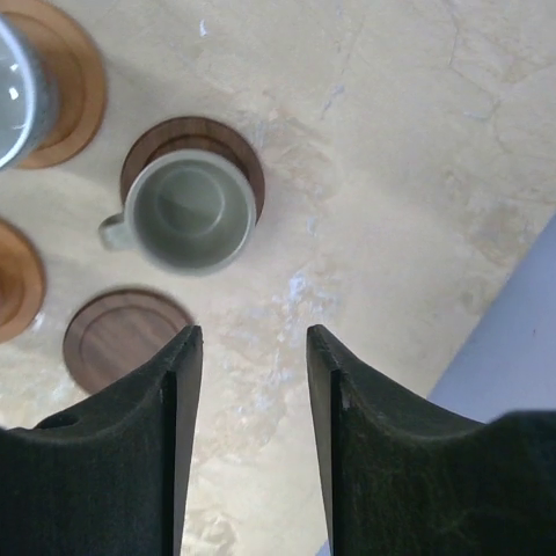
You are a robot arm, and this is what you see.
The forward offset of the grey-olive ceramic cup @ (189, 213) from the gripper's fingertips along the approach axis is 5.1 in.
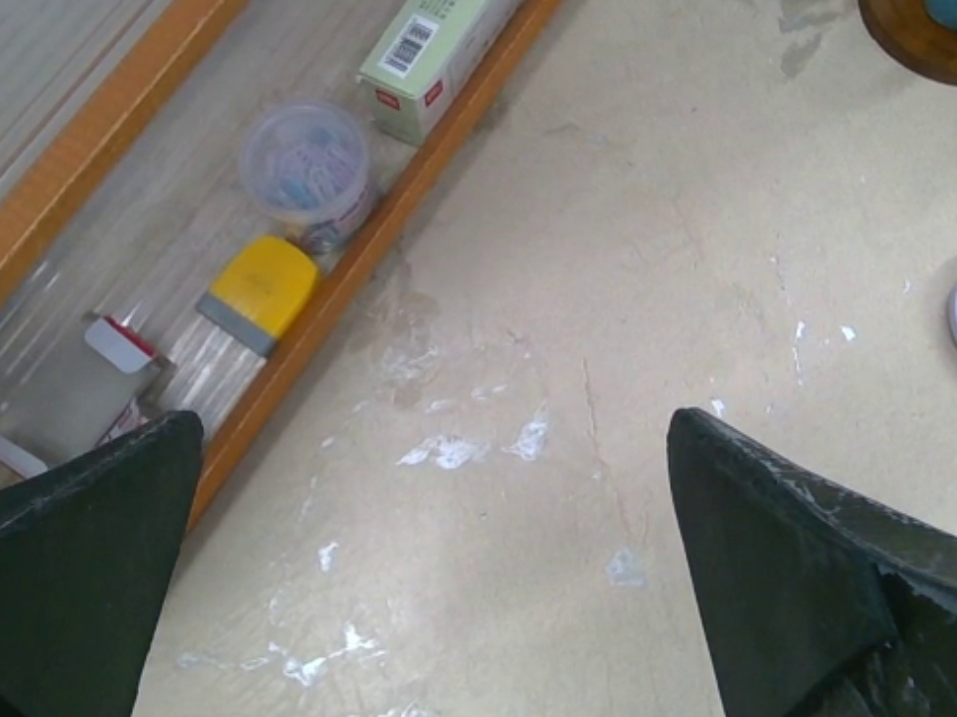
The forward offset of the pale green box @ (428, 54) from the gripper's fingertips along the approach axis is 9.8 in.
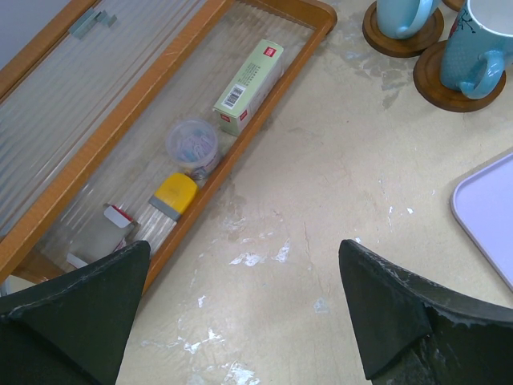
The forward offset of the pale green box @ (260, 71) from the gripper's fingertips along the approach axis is 11.2 in.
